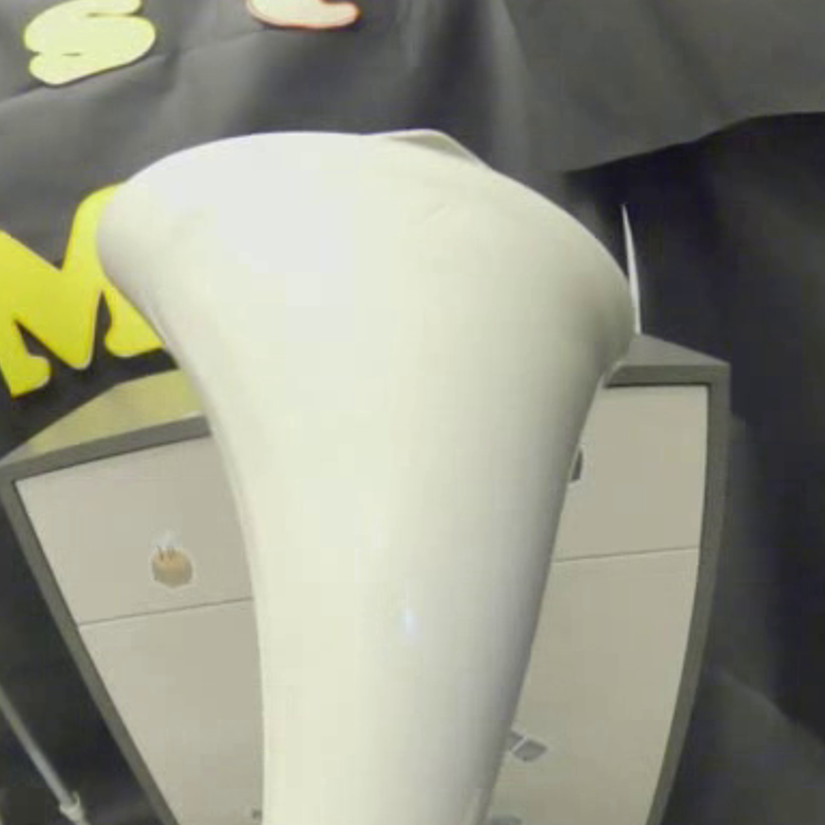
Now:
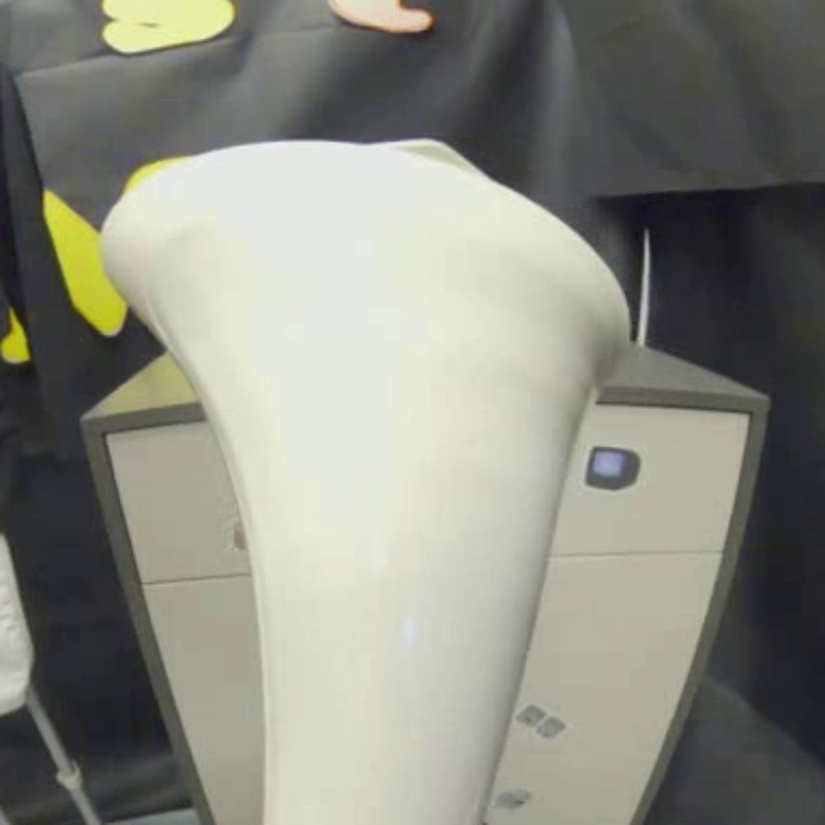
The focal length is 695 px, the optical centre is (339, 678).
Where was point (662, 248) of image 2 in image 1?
[643, 222]
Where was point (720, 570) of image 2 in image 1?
[699, 569]
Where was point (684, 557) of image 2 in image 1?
[652, 557]
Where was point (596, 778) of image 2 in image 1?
[593, 801]
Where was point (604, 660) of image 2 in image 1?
[579, 677]
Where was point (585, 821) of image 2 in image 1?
out of view
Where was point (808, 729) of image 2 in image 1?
out of view
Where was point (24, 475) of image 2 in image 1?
out of view
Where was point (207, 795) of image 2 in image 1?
out of view
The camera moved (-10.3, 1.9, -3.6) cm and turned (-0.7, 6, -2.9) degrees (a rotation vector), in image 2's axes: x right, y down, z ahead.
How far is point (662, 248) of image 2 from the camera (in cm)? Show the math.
Same point in image 1: (643, 222)
Lens distortion: too large to triangulate
Depth by eye ≈ 69.9 cm
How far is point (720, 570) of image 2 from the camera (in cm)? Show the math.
Same point in image 1: (699, 569)
Lens distortion: too large to triangulate
Depth by eye ≈ 52.6 cm
